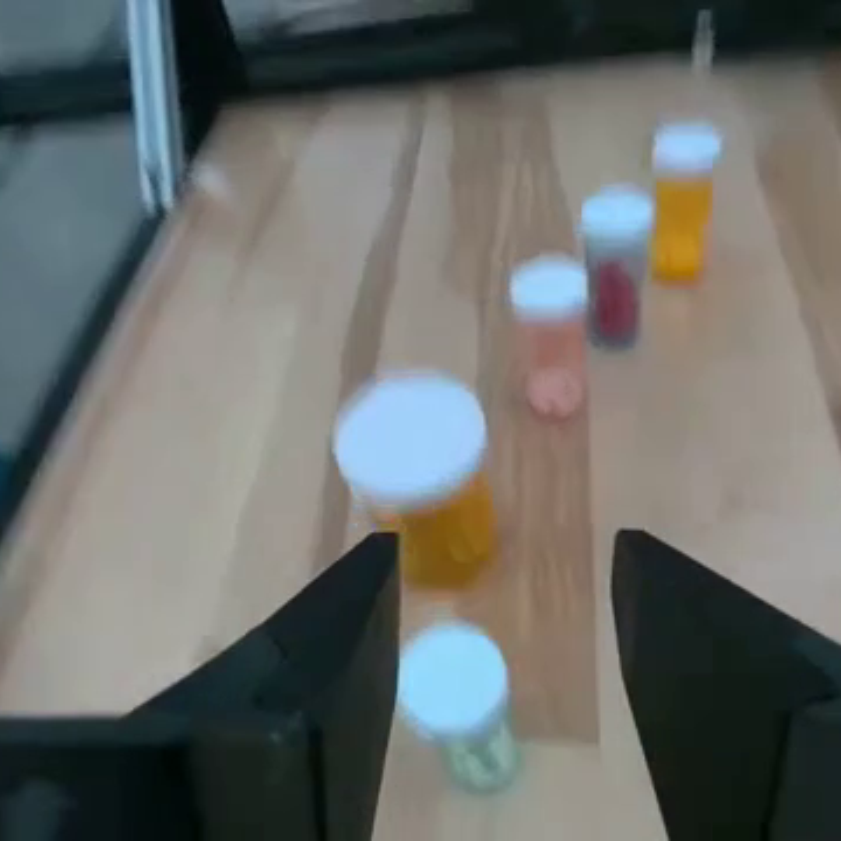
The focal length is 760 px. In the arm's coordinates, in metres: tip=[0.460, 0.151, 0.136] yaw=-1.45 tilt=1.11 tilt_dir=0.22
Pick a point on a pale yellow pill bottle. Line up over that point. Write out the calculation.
Pale yellow pill bottle: pixel (685, 141)
Going straight down, the gripper lands at: (553, 824)
Gap right in the picture ≈ 0.084 m
Gap up in the picture ≈ 0.224 m
Picture right, in the arm's axes = (cos(yaw), sin(yaw)) = (cos(-1.45), sin(-1.45)) = (0.121, -0.993)
Picture up, in the arm's axes = (-sin(yaw), cos(yaw)) = (0.993, 0.121)
Move = gap right × picture right + gap up × picture up = 0.084 × (0.121, -0.993) + 0.224 × (0.993, 0.121) = (0.233, -0.056) m
New position = tip + move = (0.460, 0.151) + (0.233, -0.056) = (0.693, 0.095) m
Distance to move = √(0.233² + (-0.056)²) = 0.240 m
Lined up before the move (within 0.02 m)? 0.240 ≥ 0.02, so no
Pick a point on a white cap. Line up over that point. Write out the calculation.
White cap: pixel (409, 421)
Going straight down, the gripper lands at: (553, 824)
Gap right in the picture ≈ -0.026 m
Gap up in the picture ≈ 0.093 m
Picture right, in the arm's axes = (cos(yaw), sin(yaw)) = (cos(-1.45), sin(-1.45)) = (0.121, -0.993)
Picture up, in the arm's axes = (-sin(yaw), cos(yaw)) = (0.993, 0.121)
Move = gap right × picture right + gap up × picture up = -0.026 × (0.121, -0.993) + 0.093 × (0.993, 0.121) = (0.089, 0.037) m
New position = tip + move = (0.460, 0.151) + (0.089, 0.037) = (0.549, 0.188) m
Distance to move = √(0.089² + 0.037²) = 0.096 m
Lined up before the move (within 0.02 m)? 0.096 ≥ 0.02, so no
